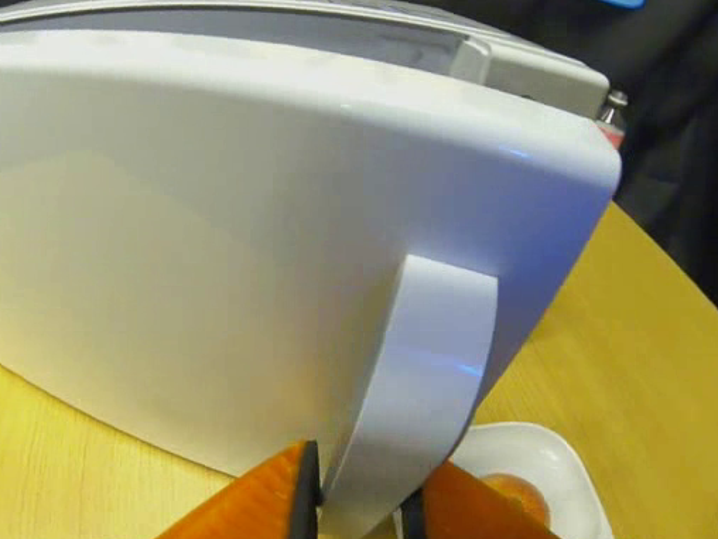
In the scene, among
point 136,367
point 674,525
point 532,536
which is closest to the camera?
point 532,536

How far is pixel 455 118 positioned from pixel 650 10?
2.344ft

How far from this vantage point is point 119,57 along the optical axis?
0.301 feet

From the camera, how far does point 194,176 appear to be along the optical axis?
10.7cm

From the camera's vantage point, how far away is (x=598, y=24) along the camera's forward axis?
503 millimetres

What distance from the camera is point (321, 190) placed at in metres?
0.10

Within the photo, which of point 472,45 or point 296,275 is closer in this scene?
point 296,275

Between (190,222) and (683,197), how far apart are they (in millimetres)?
941

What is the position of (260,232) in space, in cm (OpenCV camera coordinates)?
(-2.5, -1.1, 11.4)

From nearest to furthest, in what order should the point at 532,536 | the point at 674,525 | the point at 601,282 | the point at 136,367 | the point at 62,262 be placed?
the point at 532,536, the point at 62,262, the point at 136,367, the point at 674,525, the point at 601,282

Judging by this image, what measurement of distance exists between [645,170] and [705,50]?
0.29 metres

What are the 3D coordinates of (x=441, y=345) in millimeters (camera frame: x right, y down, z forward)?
(18, 19, 94)

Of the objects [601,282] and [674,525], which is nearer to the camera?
[674,525]

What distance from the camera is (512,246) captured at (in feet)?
0.33

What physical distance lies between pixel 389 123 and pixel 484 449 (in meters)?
0.24

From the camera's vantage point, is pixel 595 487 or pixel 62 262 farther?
pixel 595 487

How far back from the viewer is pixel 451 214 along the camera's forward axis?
10.0 centimetres

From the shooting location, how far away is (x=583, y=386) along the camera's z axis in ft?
1.03

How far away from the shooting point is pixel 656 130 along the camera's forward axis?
0.63m

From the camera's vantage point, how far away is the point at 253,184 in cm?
10.5

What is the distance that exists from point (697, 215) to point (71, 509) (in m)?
1.07

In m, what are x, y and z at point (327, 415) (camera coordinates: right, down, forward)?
(-0.011, 0.059, 0.152)

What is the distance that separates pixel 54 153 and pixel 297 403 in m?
0.12
